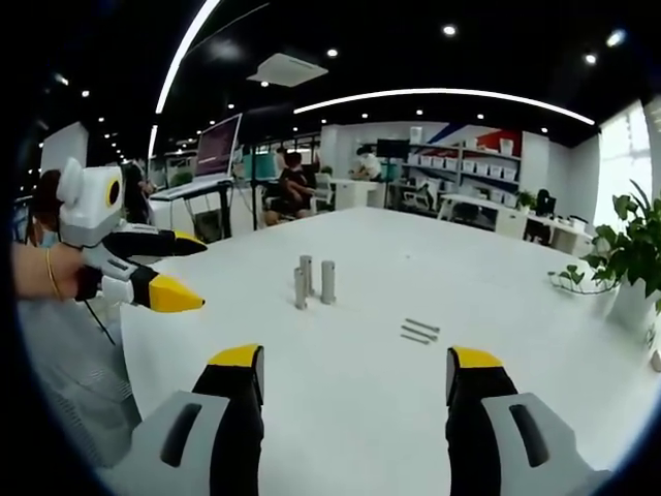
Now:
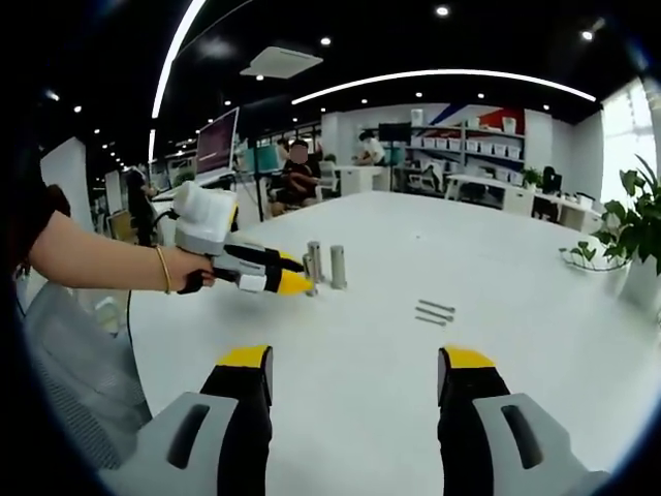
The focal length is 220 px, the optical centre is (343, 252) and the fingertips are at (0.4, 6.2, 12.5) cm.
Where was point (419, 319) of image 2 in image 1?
[404, 337]
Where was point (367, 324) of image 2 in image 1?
[354, 340]
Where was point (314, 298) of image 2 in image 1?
[303, 311]
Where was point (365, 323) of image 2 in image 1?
[352, 339]
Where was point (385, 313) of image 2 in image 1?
[372, 330]
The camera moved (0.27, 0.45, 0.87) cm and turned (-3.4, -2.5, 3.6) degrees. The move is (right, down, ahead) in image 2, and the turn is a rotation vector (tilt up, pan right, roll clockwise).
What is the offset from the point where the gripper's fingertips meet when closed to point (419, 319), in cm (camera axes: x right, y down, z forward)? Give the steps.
In image 1: (404, 337)
Lens distortion: small
Without the rotation = (404, 337) rotated by (3.4, 2.5, -3.6) degrees = (418, 319)
Disparity in x = 418 - 419 = -1 px, too small to triangulate
Depth ~ 25.4 cm
Right of the camera ~ 9.4 cm
Down from the camera ~ 8.3 cm
From the fingertips = (right, down, depth) - fingertips = (9.4, 8.3, 25.4) - (0.4, 6.2, 12.5) = (9.0, 2.1, 12.9) cm
Is that point where the fingertips would close? no
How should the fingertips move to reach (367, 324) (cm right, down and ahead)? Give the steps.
In image 1: (354, 340)
Lens distortion: small
Without the rotation = (354, 340) rotated by (3.4, 2.5, -3.6) degrees = (368, 324)
Disparity in x = 368 - 367 = 1 px, too small to triangulate
Depth ~ 25.2 cm
Right of the camera ~ 2.8 cm
Down from the camera ~ 8.7 cm
From the fingertips = (right, down, depth) - fingertips = (2.8, 8.7, 25.2) - (0.4, 6.2, 12.5) = (2.4, 2.5, 12.7) cm
Is that point where the fingertips would close? no
